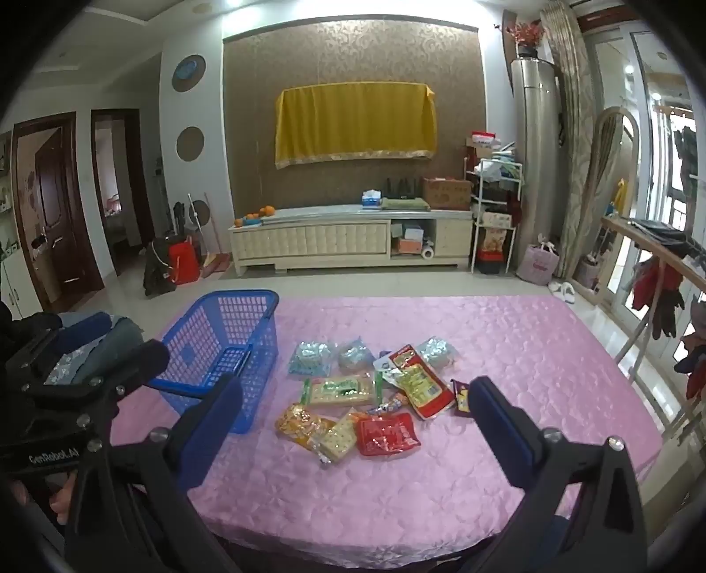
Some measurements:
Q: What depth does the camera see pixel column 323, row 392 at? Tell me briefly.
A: Close to 0.412 meters.
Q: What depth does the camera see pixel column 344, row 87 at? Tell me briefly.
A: Close to 1.398 meters.
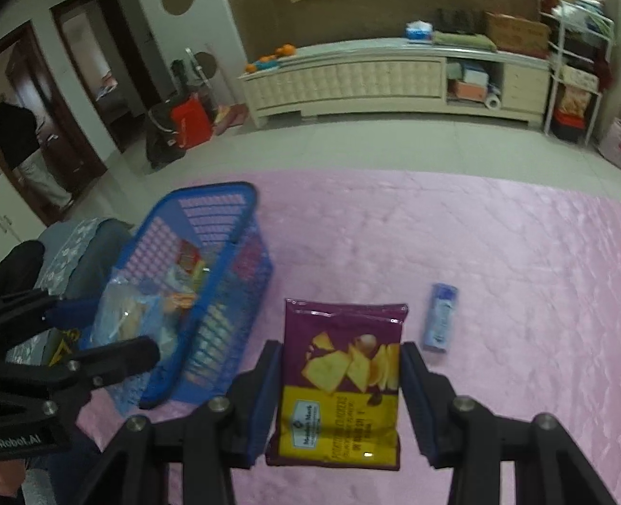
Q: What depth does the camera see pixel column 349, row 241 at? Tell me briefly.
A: Close to 0.400 meters.
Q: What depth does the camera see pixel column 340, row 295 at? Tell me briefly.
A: Close to 0.350 meters.
